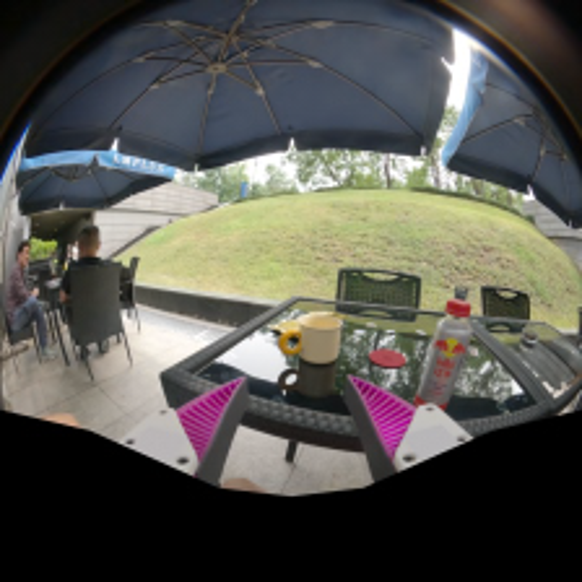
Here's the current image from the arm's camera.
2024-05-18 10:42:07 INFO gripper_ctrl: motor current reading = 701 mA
Check if the spot at x=362, y=201 is closer to camera than the spot at x=354, y=110.
No.

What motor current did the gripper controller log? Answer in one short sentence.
The logged motor current was 701 mA.

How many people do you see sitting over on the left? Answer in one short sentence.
I see two people sitting on the left.

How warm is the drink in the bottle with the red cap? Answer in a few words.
Can't tell from a photo.

The spot at x=391, y=216 nearer to the lens than the pale cream cylindrical cup at x=318, y=339?
No.

I'd like the distance from the camera to the grassy green slope at x=313, y=240. I need it in m. Number only.
4.12

The grassy green slope at x=313, y=240 from the spot at x=391, y=216, distance, in m? Number only.
1.64

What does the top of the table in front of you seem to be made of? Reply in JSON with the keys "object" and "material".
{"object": "table top", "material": "glass"}

